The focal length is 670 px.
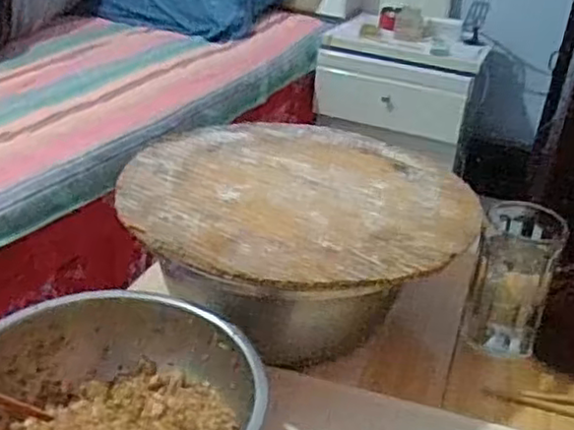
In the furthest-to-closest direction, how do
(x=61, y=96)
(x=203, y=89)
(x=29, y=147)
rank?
(x=203, y=89) > (x=61, y=96) > (x=29, y=147)

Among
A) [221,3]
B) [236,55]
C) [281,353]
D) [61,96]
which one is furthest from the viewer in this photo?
[221,3]

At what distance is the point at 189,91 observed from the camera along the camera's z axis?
4.785 feet

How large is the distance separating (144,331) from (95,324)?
0.042m

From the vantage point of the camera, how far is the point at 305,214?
62.9 centimetres

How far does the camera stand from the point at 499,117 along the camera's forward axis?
2.161 metres

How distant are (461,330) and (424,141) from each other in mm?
1217

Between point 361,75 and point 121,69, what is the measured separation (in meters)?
0.697

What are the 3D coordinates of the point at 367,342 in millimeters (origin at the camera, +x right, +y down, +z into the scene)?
(81, 128, 668)

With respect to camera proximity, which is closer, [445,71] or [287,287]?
[287,287]

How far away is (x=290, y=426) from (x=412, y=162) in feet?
1.172

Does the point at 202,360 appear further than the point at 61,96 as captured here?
No

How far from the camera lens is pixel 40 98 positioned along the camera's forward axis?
128.7 centimetres

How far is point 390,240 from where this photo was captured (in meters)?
0.601

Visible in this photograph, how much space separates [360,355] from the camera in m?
0.652

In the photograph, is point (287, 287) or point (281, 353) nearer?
point (287, 287)

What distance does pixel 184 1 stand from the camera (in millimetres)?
1886

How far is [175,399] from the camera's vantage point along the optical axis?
55.9 cm

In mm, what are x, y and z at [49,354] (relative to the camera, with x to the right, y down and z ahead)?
(-199, 117, 566)

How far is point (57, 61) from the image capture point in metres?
1.528

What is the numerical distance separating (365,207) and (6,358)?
34.2cm

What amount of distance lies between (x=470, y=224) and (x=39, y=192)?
684mm

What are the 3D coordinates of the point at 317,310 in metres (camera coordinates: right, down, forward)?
(0.030, 0.092, 0.647)
